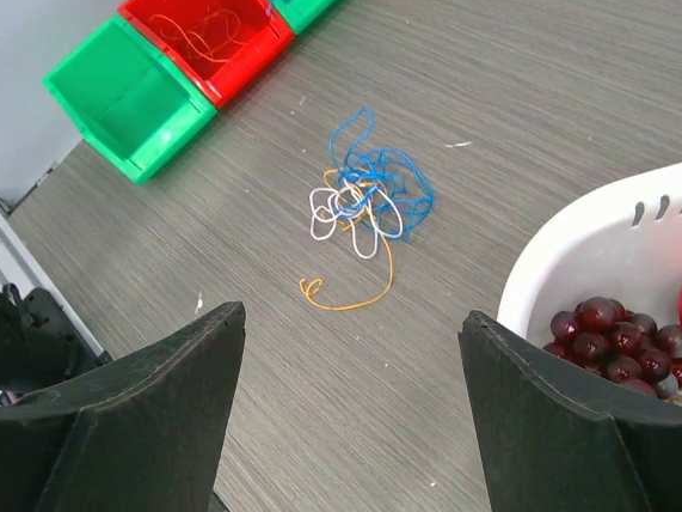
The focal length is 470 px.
**Find the distance between the point at x=34, y=7 and the camera.**
about 57.1 cm

**Find the distance between the white basket at x=596, y=253 and the camera.**
about 24.7 cm

**Find the distance between the point at x=247, y=370 and the camera.**
about 42.0 cm

